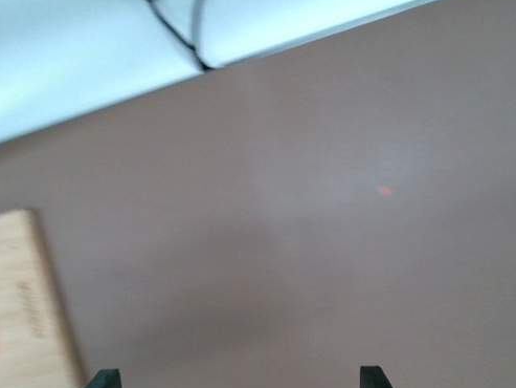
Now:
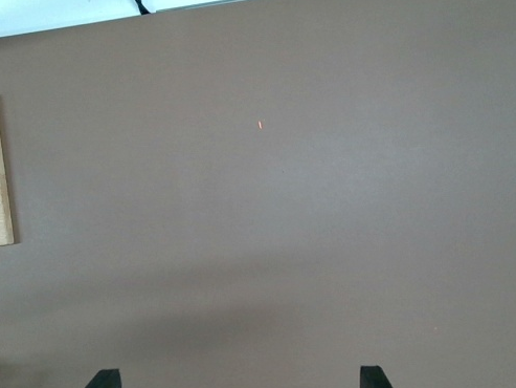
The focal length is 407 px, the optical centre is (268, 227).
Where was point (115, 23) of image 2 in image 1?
[168, 89]
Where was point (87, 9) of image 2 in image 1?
[128, 78]
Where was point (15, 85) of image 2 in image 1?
[51, 191]
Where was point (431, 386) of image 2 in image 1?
out of view
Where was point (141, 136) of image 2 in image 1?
[229, 230]
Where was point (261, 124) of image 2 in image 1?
[384, 187]
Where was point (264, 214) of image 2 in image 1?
[408, 304]
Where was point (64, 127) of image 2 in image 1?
[124, 235]
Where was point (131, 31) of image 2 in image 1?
[191, 96]
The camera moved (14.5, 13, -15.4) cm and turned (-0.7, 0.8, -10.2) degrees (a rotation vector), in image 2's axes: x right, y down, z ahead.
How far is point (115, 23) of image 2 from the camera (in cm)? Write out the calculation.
Same point in image 1: (168, 89)
Lens distortion: small
With the camera's turn undone = (168, 89) rotated by (0.7, -0.8, 10.2) degrees = (188, 67)
Parallax in x = 188 - 115 = 73 px
Pixels from centre = 188 - 268 = -80 px
Depth = (focal length * move right - pixels from centre * move ahead) / parallax = (407 * 14.5 - (-80) * (-15.4)) / 73 = (5901.5 - 1232) / 73 = 4669.5 / 73 = 64.0 cm
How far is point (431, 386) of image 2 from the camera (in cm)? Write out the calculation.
Same point in image 1: out of view, so can't triangulate
Depth: about 62.5 cm
